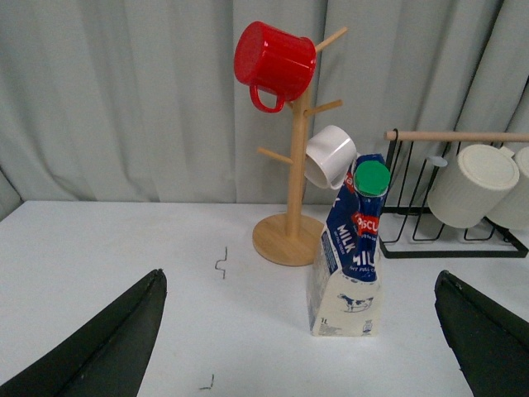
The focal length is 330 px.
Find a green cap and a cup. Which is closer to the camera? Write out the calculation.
Green cap: pixel (372, 174), depth ~ 29.1 cm
Cup: pixel (274, 61), depth ~ 34.4 cm
Compare the depths: 29.1 < 34.4
Closer to the camera: green cap
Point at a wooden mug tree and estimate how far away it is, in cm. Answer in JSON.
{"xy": [285, 237], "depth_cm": 51.8}
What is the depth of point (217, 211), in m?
0.602
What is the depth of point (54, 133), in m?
0.530
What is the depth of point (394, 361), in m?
0.356
